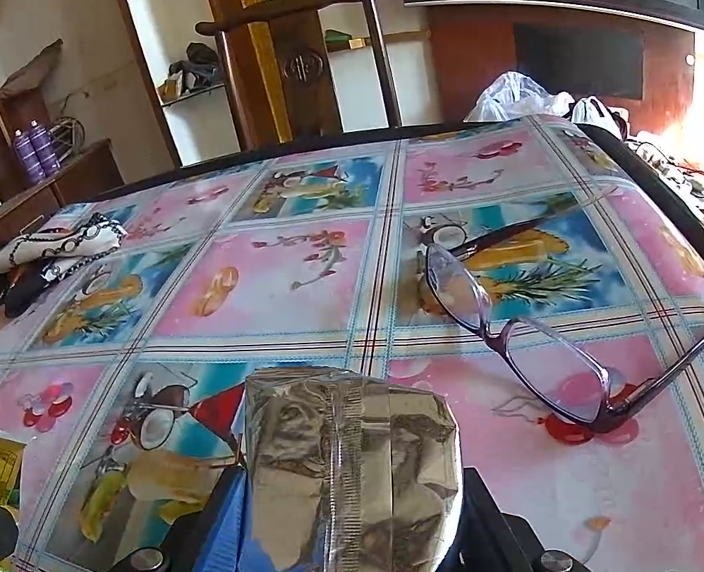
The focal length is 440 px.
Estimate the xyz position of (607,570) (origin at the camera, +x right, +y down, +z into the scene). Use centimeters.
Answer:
(8.5, 8.7, 9.9)

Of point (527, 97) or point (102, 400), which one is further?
point (527, 97)

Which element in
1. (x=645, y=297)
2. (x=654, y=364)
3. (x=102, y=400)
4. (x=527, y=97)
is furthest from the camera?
(x=527, y=97)

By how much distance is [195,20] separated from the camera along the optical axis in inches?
47.99

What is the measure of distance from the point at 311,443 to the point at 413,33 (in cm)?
149.6

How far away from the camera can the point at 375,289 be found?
0.25 metres

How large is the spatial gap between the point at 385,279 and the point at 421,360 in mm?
70

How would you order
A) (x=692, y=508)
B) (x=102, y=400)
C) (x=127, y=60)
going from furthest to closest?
(x=127, y=60), (x=102, y=400), (x=692, y=508)

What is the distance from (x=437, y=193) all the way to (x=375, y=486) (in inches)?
10.93

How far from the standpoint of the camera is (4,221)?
3.533ft

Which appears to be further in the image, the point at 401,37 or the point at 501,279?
the point at 401,37

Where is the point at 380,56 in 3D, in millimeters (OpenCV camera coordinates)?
(66, -542, 911)

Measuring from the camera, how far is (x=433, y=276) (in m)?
0.23

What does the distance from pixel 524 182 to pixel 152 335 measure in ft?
0.95

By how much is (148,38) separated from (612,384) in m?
1.53

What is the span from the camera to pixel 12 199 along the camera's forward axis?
115.9 centimetres

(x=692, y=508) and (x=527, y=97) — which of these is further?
(x=527, y=97)

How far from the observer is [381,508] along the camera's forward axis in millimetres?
92

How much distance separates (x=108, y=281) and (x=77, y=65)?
159.1 cm

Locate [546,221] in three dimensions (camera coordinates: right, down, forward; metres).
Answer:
(0.126, -0.046, 0.263)

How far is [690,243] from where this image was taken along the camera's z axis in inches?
8.61

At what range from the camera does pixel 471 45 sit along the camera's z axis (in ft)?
4.13

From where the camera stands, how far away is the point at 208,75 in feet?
4.11
